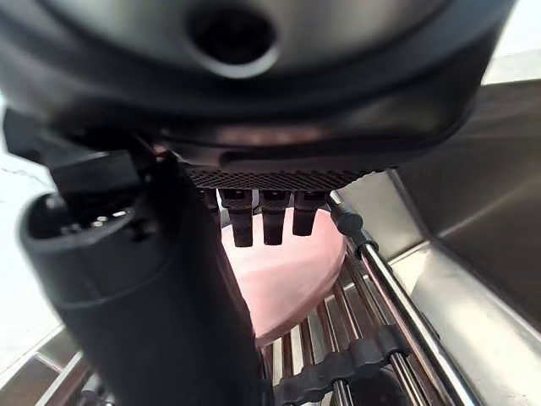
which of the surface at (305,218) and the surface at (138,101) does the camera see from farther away the surface at (305,218)
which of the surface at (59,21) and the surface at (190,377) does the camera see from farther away the surface at (190,377)
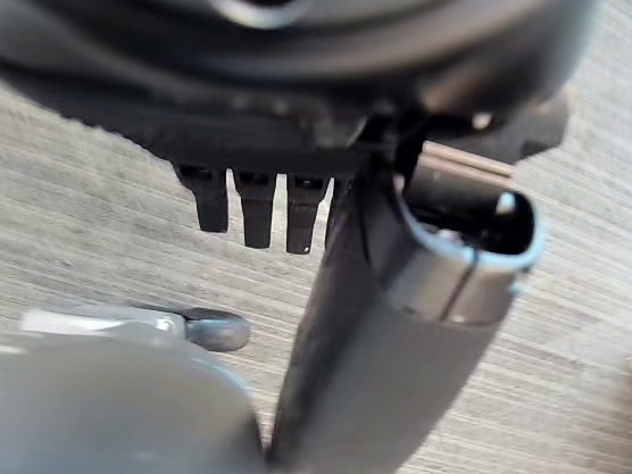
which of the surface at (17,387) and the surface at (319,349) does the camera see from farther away the surface at (17,387)
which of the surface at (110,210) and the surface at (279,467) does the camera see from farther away the surface at (110,210)
